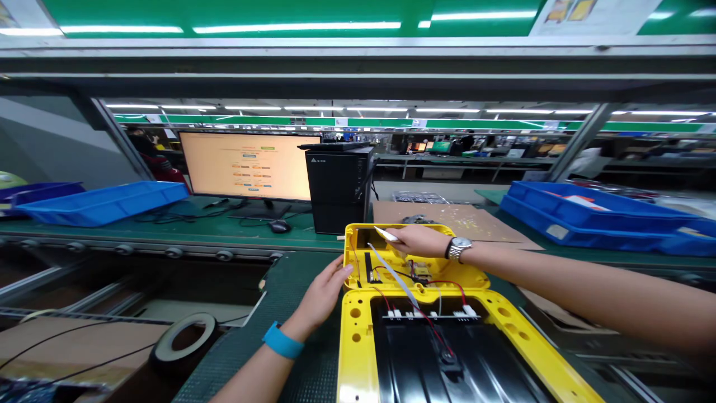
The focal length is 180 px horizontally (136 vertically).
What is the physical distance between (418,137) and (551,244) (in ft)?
14.06

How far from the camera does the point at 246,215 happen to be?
74.2 cm

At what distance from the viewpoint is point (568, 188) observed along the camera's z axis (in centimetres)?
78.8

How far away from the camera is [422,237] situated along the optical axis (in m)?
0.32

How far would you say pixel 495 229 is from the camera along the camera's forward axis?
649 mm

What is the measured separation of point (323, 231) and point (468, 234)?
508 mm

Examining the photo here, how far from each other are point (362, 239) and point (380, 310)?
0.28 metres

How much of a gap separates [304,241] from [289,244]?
46 millimetres

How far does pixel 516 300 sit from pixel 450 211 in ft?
1.60

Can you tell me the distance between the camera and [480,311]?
280mm

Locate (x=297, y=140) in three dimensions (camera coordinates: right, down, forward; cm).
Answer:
(-20.2, -28.8, 61.3)

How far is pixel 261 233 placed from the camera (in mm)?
614

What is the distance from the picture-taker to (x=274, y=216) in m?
0.74

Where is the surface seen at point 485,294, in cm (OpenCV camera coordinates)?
(19.7, 18.3, 26.4)

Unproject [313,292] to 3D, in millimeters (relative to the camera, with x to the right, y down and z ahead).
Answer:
(-64, 181, 268)

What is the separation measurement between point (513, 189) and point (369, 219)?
68.8 centimetres

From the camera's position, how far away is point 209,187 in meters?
0.71

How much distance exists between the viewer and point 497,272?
0.26 meters
